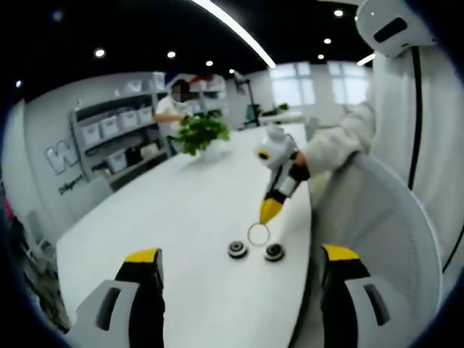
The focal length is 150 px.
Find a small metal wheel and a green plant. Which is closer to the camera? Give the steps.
Small metal wheel: pixel (274, 253), depth ≈ 27.2 cm
Green plant: pixel (199, 130), depth ≈ 86.5 cm
Depths: 27.2 < 86.5
Answer: small metal wheel
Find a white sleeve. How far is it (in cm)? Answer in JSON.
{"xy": [329, 148], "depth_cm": 29.0}
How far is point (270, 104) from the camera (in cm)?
484.1
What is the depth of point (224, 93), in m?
4.321
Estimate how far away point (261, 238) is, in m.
0.339
